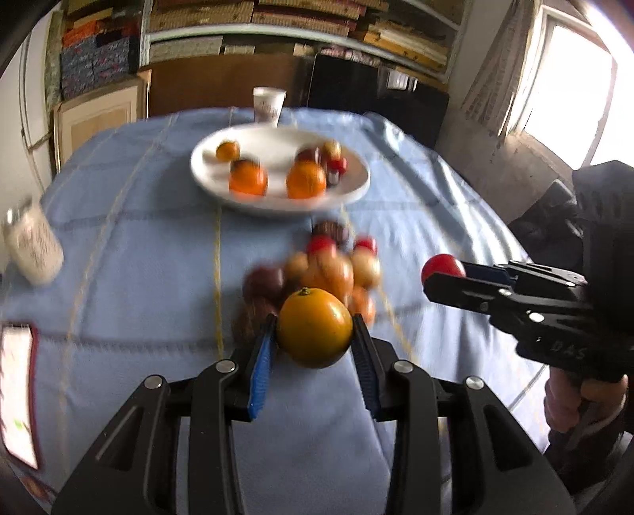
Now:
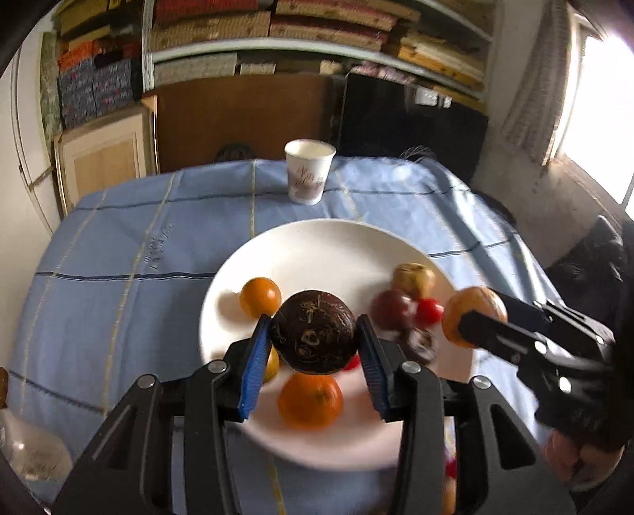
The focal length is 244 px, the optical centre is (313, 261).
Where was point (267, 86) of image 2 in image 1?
[246, 64]
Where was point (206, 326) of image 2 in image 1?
[194, 156]
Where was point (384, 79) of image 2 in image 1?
[350, 61]
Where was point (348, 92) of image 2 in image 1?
[316, 70]
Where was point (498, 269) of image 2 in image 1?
[411, 167]
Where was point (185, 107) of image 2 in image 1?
[174, 81]
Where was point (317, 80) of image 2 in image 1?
[289, 60]
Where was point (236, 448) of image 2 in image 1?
[196, 219]
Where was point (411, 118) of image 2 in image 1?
[372, 93]
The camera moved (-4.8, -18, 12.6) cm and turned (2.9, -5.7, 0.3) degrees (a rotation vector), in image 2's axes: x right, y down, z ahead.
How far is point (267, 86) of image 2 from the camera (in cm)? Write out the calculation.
In image 1: (246, 64)
Lens distortion: too large to triangulate
Depth by eye ≈ 86.9 cm
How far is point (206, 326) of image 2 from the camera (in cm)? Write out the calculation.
In image 1: (194, 156)
Lens distortion: too large to triangulate
Depth by eye ≈ 17.8 cm
